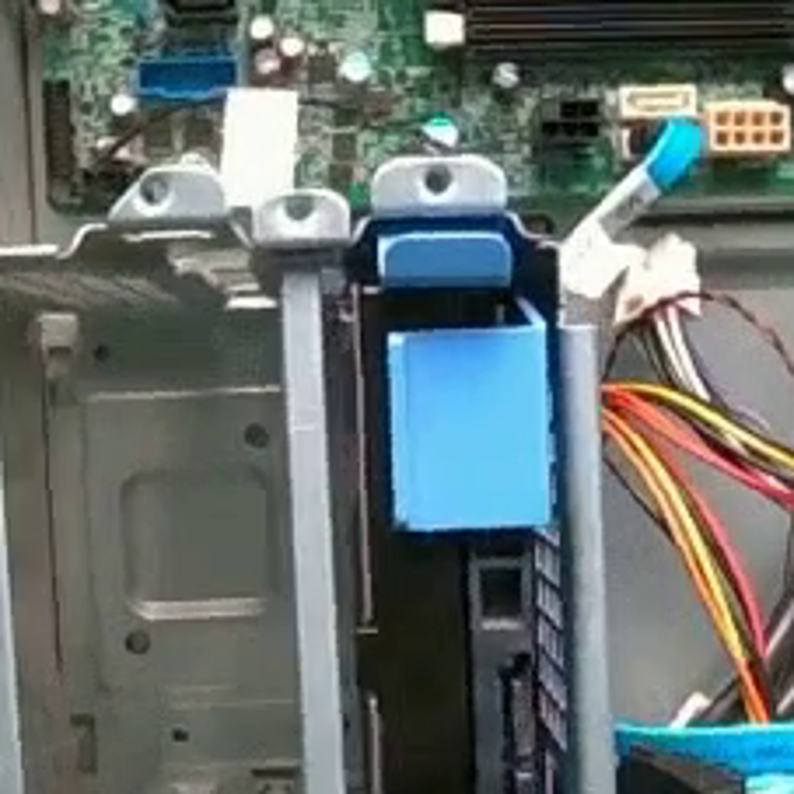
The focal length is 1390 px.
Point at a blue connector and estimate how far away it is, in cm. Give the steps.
Position in the image: (173, 82)
Opposite edges: (138, 78), (239, 78)
Span in the image = 239 - 138 = 101 px
Real span ≈ 2.3 cm
Depth = focal length · real span / span in the image = 1390 · 2.3 / 101 = 31.7 cm
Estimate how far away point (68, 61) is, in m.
0.314
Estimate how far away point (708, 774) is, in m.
0.156
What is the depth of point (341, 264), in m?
0.186
